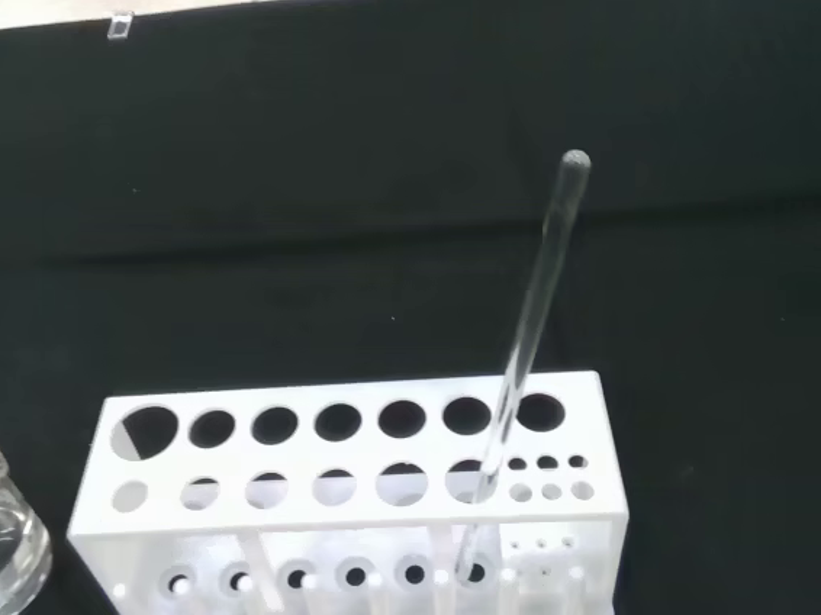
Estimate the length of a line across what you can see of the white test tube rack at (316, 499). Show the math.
Real span: about 22.7 cm
Edges: (79, 493), (623, 493)
Apparent span = 623 - 79 = 544 px
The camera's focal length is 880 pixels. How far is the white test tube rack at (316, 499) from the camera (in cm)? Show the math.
Depth = focal length * real span / apparent span = 880 * 22.7 / 544 = 36.7 cm
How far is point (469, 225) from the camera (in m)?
0.603
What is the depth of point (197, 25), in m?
0.834
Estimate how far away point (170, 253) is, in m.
0.617
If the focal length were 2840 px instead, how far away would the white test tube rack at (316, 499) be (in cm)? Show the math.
Depth = focal length * real span / apparent span = 2840 * 22.7 / 544 = 118.5 cm
